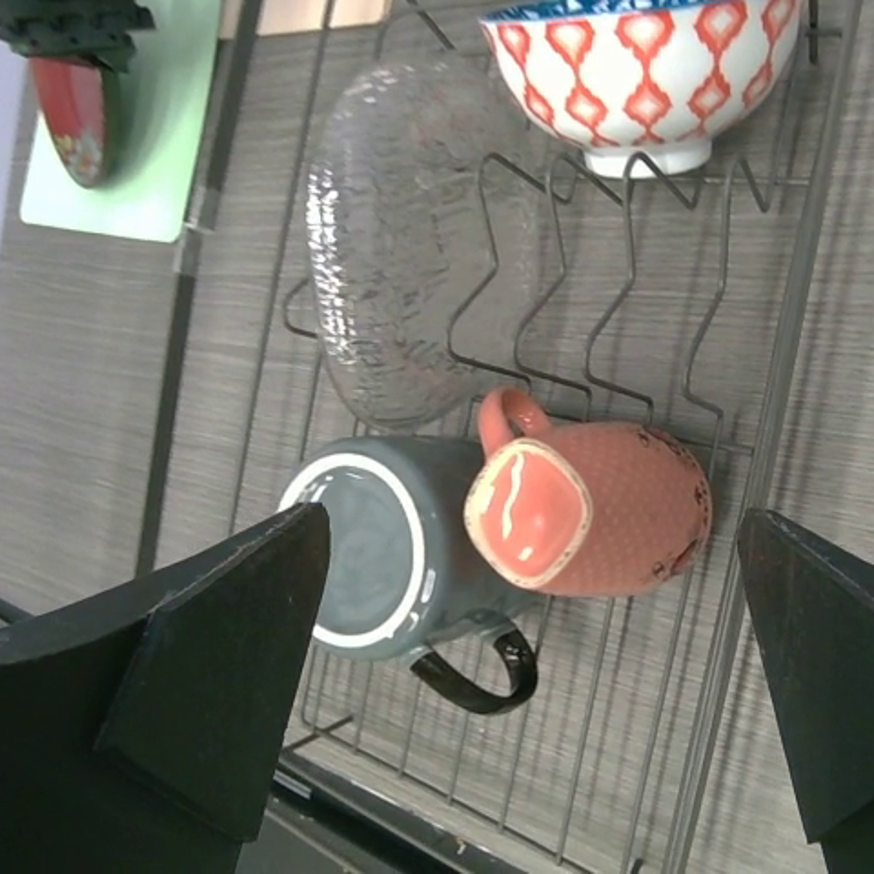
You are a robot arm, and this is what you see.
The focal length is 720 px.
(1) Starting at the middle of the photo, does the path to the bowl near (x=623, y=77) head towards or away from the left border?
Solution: away from
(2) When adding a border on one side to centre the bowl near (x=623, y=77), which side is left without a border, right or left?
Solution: left
